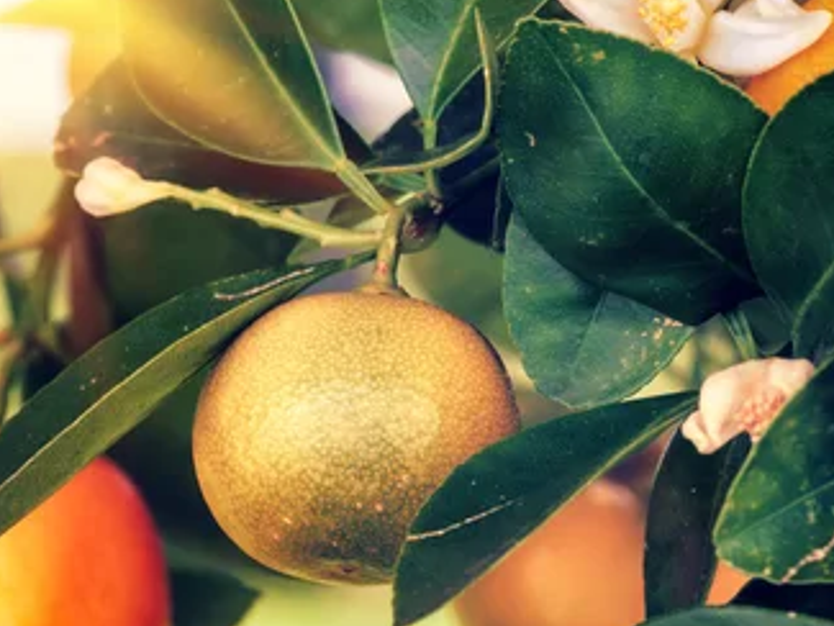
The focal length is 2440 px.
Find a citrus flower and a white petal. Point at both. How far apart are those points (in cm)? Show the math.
Citrus flower: at (745, 401), depth ~ 32.5 cm
White petal: at (758, 39), depth ~ 34.7 cm
Offset in the image plane ~ 5.2 cm
Depth offset = 34.7 - 32.5 = 2.2 cm
Distance = sqrt(offset in the image plane**2 + depth offset**2) = sqrt(5.2**2 + 2.2**2) = 5.6 cm
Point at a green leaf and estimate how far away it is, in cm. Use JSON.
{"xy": [96, 411], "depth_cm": 35.0}
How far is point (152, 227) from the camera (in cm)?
46.3
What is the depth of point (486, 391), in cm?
35.5
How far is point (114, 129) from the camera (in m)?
0.41
